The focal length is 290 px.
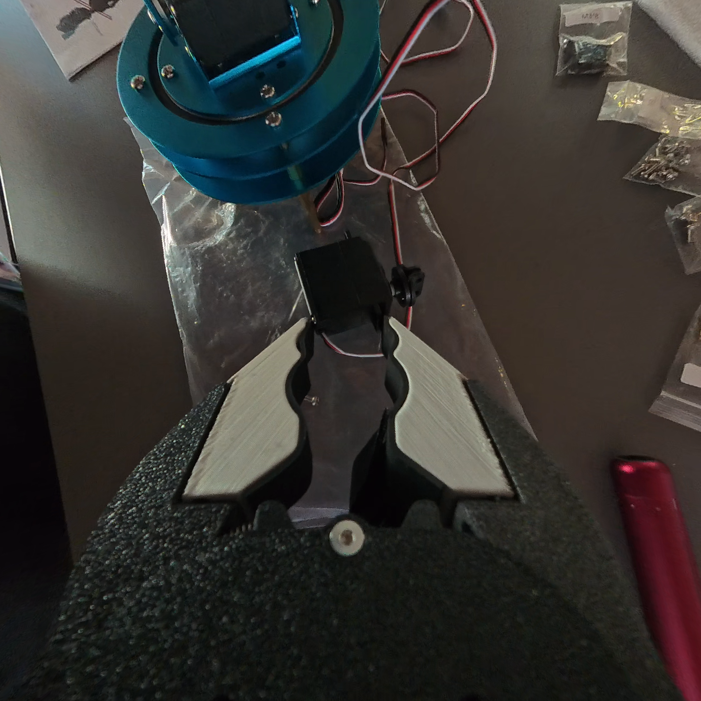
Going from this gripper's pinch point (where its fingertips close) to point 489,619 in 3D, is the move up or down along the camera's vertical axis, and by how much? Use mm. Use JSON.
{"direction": "down", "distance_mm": 54}

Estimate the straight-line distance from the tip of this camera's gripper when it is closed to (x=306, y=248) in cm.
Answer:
6.7

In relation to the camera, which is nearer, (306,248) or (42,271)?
(306,248)

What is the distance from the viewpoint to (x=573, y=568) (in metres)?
0.05

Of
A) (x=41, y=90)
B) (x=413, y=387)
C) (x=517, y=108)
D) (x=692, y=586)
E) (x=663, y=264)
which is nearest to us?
(x=413, y=387)

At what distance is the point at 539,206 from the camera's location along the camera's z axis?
0.17 meters

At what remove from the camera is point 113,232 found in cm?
21.3

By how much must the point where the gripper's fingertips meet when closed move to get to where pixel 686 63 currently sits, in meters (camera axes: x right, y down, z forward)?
(0.203, -0.157, 0.024)

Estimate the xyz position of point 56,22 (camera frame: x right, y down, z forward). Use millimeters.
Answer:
(-266, -297, 266)

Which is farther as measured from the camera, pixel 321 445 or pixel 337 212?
pixel 337 212

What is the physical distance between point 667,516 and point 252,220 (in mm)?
262

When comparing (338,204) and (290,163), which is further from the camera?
(338,204)

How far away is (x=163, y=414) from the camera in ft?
0.59

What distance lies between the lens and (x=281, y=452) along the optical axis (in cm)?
7.1

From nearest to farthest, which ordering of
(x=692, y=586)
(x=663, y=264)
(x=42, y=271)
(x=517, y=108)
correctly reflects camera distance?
(x=692, y=586) < (x=663, y=264) < (x=517, y=108) < (x=42, y=271)

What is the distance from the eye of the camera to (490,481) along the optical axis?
0.06 meters

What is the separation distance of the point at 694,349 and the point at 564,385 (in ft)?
0.21

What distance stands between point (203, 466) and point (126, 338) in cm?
17.5

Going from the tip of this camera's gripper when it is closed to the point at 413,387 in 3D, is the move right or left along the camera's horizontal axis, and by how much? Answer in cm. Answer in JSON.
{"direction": "right", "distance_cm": 2.0}

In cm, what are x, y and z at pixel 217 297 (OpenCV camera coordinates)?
(-8.6, -3.4, 19.0)

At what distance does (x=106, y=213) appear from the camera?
0.714ft

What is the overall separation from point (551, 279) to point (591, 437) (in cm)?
8.5

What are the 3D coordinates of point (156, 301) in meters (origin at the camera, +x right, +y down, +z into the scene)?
(-0.130, -0.033, 0.197)

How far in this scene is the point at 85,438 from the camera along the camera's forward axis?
0.18 m

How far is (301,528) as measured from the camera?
0.16 metres

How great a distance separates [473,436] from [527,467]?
0.042 ft

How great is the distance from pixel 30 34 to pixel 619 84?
0.48m
